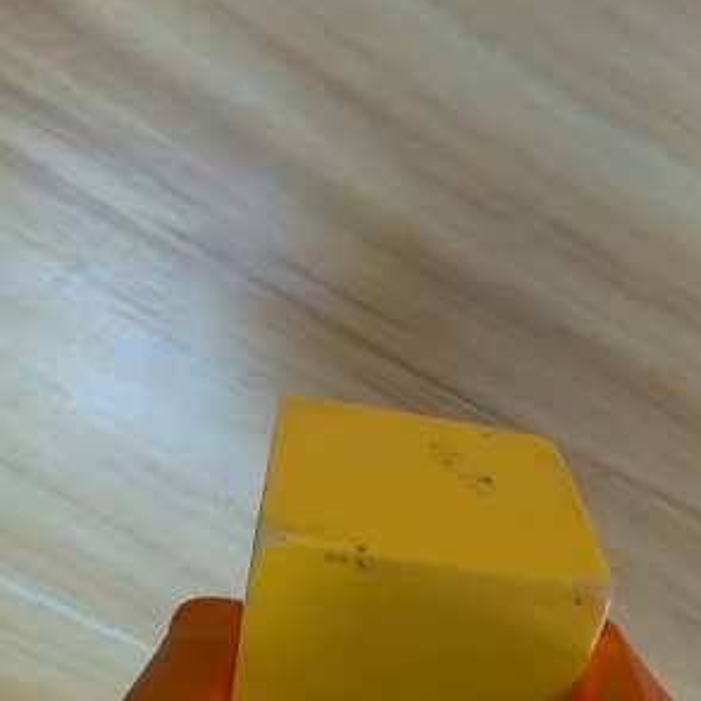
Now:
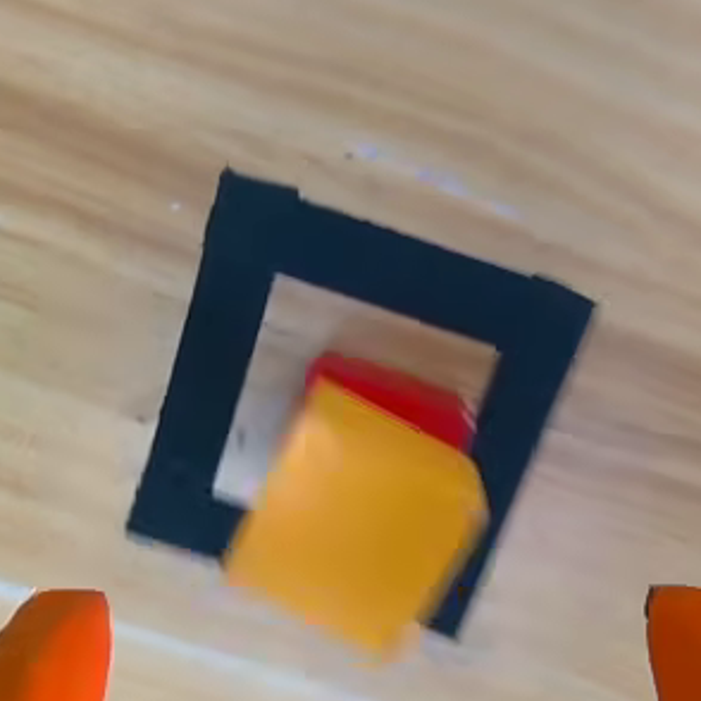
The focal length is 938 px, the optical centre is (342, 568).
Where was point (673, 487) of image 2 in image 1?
[10, 159]
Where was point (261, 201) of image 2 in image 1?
out of view
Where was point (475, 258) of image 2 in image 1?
out of view
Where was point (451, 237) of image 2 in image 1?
out of view
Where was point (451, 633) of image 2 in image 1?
out of view
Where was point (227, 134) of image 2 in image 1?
out of view
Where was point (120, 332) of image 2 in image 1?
out of view
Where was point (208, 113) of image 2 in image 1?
out of view
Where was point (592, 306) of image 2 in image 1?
out of view
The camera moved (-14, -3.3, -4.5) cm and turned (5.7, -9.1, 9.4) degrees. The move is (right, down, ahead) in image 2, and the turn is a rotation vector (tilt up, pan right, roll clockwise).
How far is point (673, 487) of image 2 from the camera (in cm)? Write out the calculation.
Same point in image 1: (10, 159)
Lens distortion: small
With the camera's turn undone = (10, 159) rotated by (-5.7, 9.1, -9.4) degrees = (128, 324)
Parallax in x = 128 − 673 = -545 px
Pixels from centre = 128 − 342 = -214 px
Depth = (focal length × move right − pixels from centre × move ahead) ÷ parallax = (938 × (-14) − (-214) × (-4.5)) ÷ (-545) = (-13132 − 963) ÷ (-545) = -14095 ÷ (-545) = 25.9 cm
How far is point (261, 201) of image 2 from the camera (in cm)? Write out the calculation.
Same point in image 1: out of view, so can't triangulate
Depth by eye ≈ 23.9 cm
